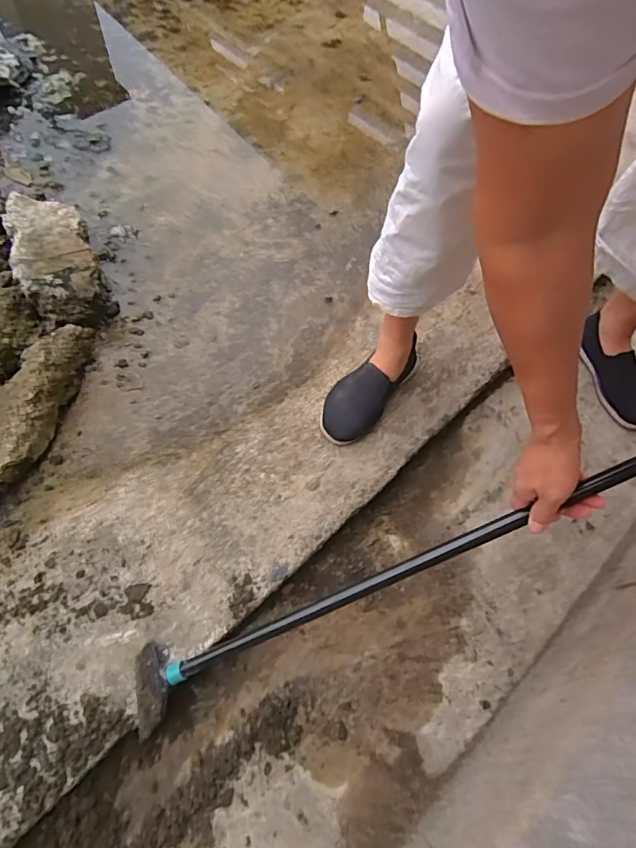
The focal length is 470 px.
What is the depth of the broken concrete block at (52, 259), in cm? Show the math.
Endpoints: (24, 195), (74, 324)
Real size ≈ 25.7 cm
Size in pixels = sqrt((74 - 24)^2 + (324 - 195)^2) = 138 px
Distance = focal length * real size / size in pixels = 470 * 25.7 / 138 = 87.5 cm
